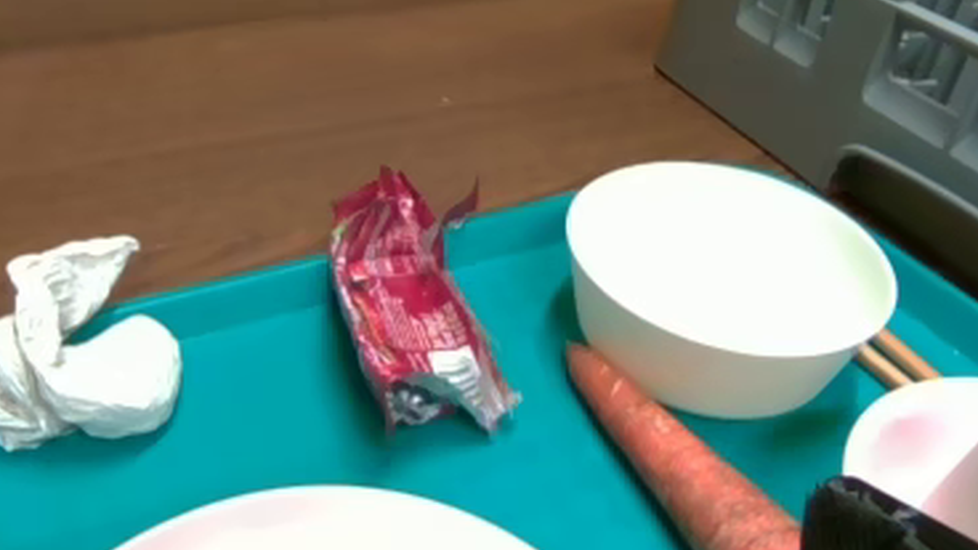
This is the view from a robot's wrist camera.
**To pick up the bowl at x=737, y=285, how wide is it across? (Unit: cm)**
I'd put it at 11.4 cm.

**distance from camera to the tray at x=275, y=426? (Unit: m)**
About 0.311 m from the camera.

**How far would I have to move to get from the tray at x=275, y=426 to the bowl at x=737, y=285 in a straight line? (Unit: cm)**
About 19.5 cm, straight-line.

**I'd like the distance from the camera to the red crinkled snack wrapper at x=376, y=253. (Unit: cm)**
36.3 cm, roughly.

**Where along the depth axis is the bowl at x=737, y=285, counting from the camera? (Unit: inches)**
Somewhere near 13.9 in.

